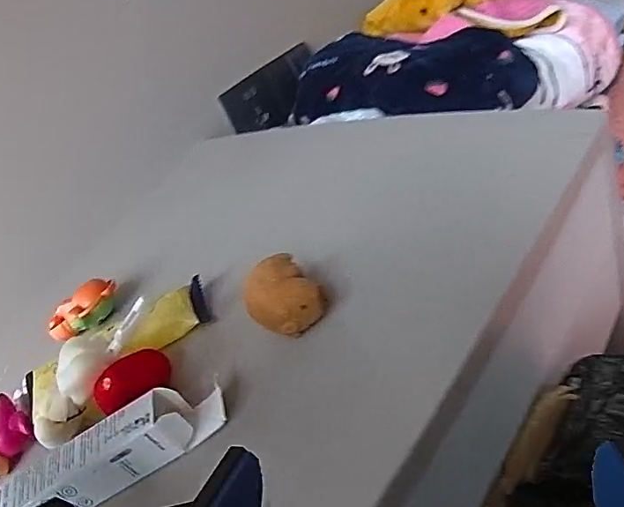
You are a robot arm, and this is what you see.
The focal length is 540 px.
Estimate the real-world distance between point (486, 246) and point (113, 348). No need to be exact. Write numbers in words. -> Twenty-one centimetres
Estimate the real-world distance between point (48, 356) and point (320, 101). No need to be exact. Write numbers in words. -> Forty-three centimetres
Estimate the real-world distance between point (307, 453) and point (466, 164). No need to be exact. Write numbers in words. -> Twenty-one centimetres
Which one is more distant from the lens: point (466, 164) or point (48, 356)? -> Point (48, 356)
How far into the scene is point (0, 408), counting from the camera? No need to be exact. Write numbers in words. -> Thirty-one centimetres
